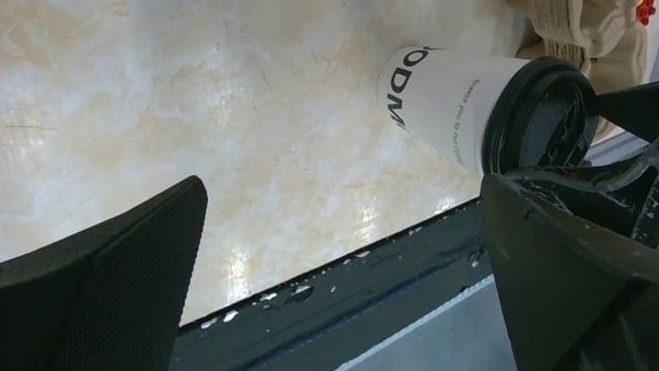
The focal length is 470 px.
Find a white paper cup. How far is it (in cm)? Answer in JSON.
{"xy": [497, 108], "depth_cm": 27.4}
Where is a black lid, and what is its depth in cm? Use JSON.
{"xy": [542, 122], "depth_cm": 27.5}
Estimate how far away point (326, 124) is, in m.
0.35
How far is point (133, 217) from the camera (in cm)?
10.6
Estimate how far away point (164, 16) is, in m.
0.25
